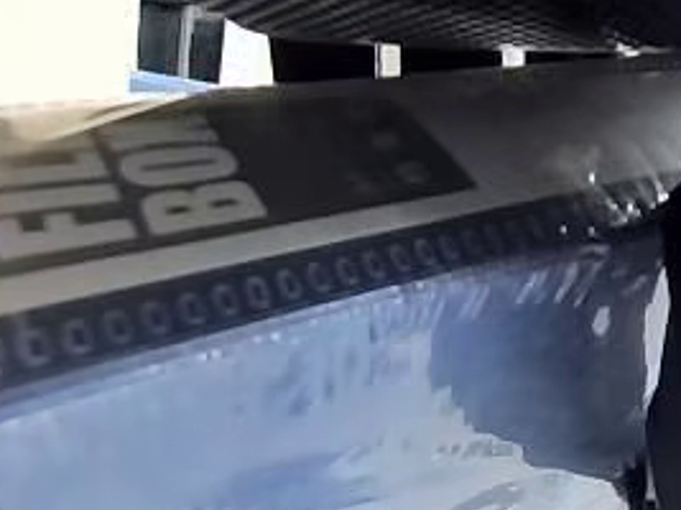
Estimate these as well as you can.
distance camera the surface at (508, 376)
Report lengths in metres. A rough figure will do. 0.07 m
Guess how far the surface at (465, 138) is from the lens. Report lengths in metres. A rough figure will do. 0.07 m
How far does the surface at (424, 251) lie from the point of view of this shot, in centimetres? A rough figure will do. 6 cm
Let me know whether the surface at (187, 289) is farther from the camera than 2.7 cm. yes
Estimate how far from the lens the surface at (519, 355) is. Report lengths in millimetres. 66 mm
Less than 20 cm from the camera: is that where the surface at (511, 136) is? yes
